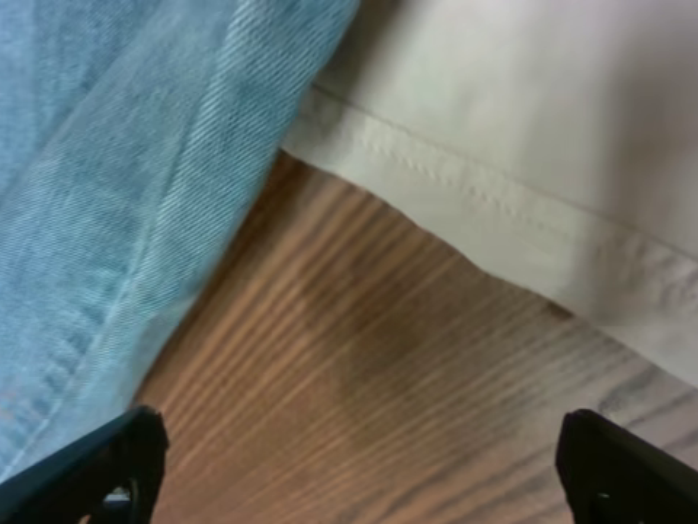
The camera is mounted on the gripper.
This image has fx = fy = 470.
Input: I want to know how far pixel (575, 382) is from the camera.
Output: 11.7 cm
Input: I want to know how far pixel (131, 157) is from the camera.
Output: 13.4 cm
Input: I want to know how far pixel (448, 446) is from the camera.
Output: 14.0 cm
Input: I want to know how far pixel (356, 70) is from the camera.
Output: 10.4 cm
